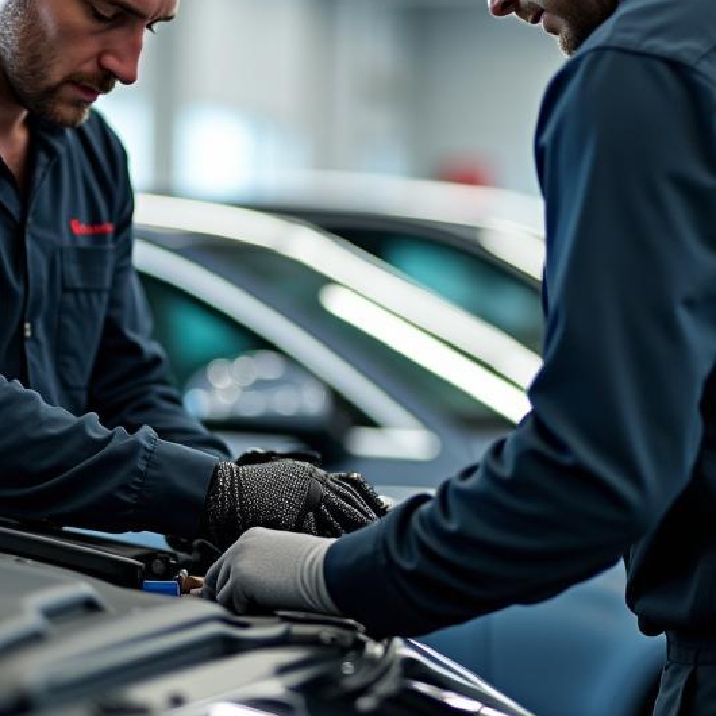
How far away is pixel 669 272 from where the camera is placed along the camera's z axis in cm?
145

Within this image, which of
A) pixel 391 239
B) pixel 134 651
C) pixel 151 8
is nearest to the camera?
pixel 134 651

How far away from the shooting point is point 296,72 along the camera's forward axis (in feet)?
55.2

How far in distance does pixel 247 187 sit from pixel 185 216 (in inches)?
443

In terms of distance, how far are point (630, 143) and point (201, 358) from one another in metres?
2.35

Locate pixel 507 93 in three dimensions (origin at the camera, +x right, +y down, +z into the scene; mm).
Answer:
(1665, -2956, 19883)

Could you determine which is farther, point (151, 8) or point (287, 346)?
point (287, 346)

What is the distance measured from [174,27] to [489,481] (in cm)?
1315

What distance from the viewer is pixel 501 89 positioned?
19927 millimetres

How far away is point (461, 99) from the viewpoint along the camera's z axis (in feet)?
66.2

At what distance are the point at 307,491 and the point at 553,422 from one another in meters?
0.55

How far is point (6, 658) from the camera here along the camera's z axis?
1206mm

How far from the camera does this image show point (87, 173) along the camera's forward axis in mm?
2500

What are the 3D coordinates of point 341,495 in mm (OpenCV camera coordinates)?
(-19, 153, 1969)

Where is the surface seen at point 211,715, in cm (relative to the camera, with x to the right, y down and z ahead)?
(-11, 26, 127)

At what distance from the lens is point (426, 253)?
4647 millimetres

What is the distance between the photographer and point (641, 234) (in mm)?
1450

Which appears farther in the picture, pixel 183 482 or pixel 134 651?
pixel 183 482

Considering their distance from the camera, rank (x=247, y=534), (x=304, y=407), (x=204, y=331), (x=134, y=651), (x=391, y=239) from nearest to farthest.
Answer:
(x=134, y=651) → (x=247, y=534) → (x=304, y=407) → (x=204, y=331) → (x=391, y=239)

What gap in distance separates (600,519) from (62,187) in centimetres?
120

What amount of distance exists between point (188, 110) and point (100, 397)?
1189 cm

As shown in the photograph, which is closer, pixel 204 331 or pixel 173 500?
pixel 173 500

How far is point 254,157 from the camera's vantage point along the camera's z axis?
52.0ft
